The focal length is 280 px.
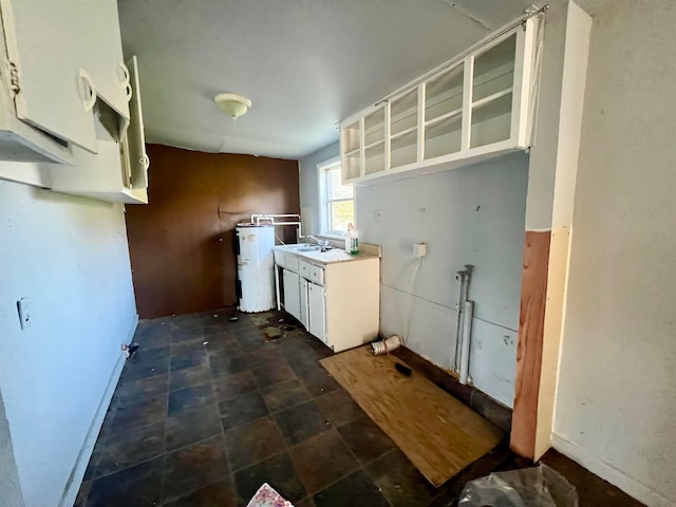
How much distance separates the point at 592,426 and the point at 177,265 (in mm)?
4237

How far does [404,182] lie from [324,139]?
1.35 metres

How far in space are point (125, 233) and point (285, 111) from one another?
248cm

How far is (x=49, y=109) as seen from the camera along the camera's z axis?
2.00 feet

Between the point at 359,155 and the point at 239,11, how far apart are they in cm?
140

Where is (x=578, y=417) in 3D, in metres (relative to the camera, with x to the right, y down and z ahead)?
(1.25, 0.85, 1.46)

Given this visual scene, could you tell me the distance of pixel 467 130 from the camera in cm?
155

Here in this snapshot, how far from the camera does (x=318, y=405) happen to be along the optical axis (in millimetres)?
1992

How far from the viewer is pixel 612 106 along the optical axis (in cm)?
125

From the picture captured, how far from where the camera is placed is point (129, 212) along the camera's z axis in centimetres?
347

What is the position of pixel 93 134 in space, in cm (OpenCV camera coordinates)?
(-71, -35, 82)

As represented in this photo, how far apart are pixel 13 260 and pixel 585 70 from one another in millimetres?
2568

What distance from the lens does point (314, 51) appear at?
5.20 ft

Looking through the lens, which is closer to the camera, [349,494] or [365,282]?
[349,494]

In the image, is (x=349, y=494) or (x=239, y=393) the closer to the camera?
(x=349, y=494)

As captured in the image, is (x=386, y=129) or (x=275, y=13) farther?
(x=386, y=129)

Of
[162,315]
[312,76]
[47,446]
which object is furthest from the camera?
[162,315]

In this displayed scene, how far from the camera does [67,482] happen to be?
129 centimetres

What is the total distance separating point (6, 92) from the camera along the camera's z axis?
0.50 metres

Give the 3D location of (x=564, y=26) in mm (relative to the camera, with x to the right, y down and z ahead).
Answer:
(977, -977, 1213)

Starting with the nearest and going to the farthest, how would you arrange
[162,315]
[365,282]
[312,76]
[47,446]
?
[47,446], [312,76], [365,282], [162,315]

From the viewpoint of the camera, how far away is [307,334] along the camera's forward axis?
315 cm

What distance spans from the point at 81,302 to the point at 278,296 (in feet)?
7.56
